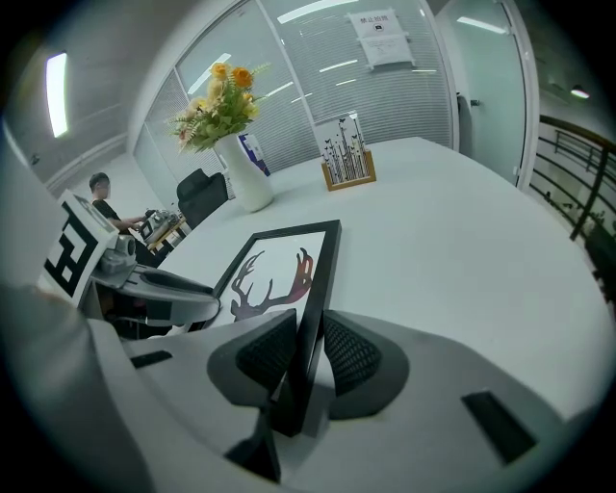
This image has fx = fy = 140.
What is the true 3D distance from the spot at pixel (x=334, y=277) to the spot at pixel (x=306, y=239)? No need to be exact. That's roughly 56 mm.
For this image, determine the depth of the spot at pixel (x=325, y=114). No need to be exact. I'd say 890 mm.
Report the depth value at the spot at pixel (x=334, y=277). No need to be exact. 135 mm from the camera.
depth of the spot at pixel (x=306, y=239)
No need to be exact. 167 mm from the camera.
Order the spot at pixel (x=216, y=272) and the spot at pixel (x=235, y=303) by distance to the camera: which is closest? The spot at pixel (x=235, y=303) is closest.
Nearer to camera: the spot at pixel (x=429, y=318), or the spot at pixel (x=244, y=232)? The spot at pixel (x=429, y=318) is the nearer one.
